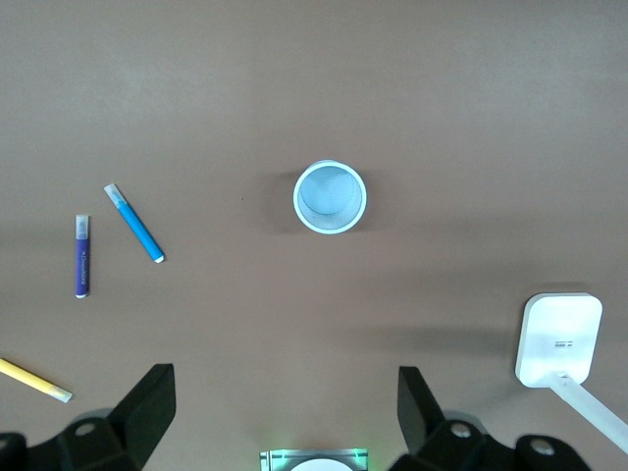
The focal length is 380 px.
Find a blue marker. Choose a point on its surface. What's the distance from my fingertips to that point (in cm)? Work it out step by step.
Where the fingertips would meet: at (291, 375), depth ≈ 16.4 cm
Blue marker: at (114, 193), depth ≈ 55.3 cm
Forward = object depth − fingertip depth = 55.3 − 16.4 = 38.9 cm
Right of the fingertips ≈ -28.5 cm
Down from the fingertips ≈ -12.3 cm
Total distance = √(forward² + right² + down²) = √(38.9² + (-28.5)² + (-12.3)²) = 49.8 cm
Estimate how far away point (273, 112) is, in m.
0.532
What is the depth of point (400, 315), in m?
0.615
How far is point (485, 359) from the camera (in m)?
0.639
